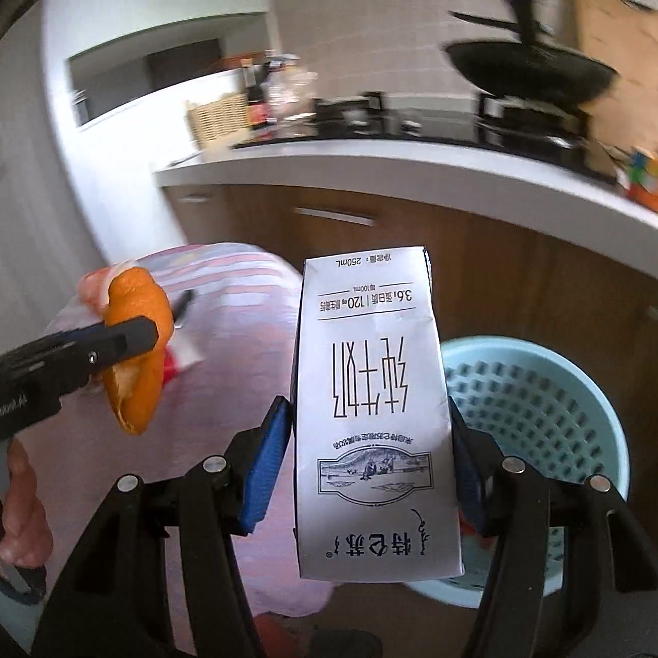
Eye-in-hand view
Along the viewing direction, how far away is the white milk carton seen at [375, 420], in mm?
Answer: Roughly 100 mm.
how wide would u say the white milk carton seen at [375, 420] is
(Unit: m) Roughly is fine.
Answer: Roughly 0.05 m.
